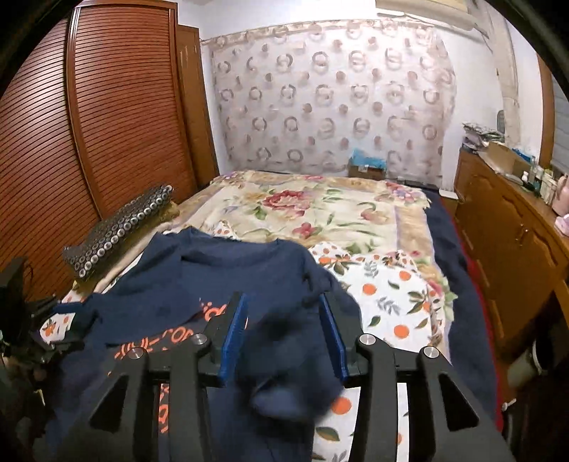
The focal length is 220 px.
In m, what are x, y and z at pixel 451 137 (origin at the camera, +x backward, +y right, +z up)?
(-1.341, 1.423, 0.903)

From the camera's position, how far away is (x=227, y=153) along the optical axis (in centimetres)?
222.0

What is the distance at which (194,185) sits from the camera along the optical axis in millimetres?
1366

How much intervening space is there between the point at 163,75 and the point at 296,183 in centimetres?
106.9

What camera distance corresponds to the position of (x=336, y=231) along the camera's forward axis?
87.8cm

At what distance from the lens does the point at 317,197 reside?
114.1 centimetres

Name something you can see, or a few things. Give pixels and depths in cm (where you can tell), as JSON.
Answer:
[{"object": "floral cover", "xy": [320, 213], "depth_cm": 100.1}, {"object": "slatted wardrobe", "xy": [71, 142]}, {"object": "shirt", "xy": [221, 270], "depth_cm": 35.0}]

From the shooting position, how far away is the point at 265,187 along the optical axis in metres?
1.292

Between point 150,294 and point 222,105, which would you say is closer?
point 150,294

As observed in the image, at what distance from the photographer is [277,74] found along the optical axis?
155.4 centimetres

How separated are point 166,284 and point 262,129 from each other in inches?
78.31

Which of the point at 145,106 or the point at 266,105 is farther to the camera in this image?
the point at 266,105

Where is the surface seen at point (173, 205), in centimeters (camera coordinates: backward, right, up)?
(-47.0, -26.2, 8.7)

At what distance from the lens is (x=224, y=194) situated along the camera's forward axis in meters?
1.207

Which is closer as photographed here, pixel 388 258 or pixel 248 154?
pixel 388 258

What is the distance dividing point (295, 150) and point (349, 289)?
192.5cm

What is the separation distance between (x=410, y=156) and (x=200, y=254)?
6.192 ft

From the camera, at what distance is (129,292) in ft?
1.003
